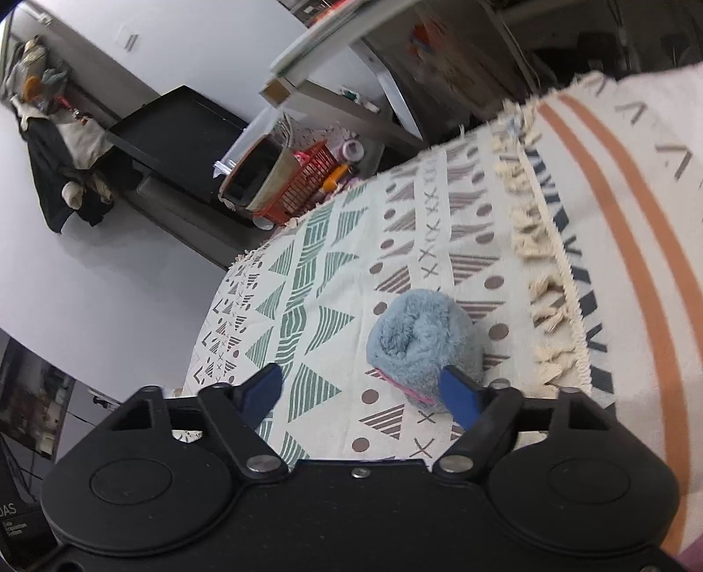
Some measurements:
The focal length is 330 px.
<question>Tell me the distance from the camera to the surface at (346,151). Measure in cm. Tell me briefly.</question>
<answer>Approximately 62 cm.</answer>
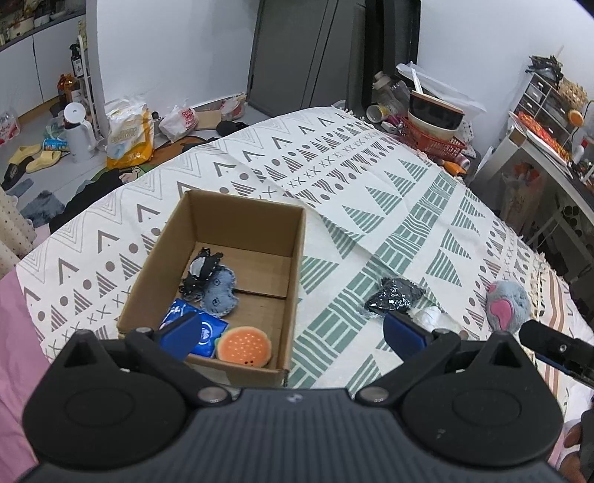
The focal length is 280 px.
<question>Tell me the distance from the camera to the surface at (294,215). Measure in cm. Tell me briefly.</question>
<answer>Approximately 33 cm.</answer>
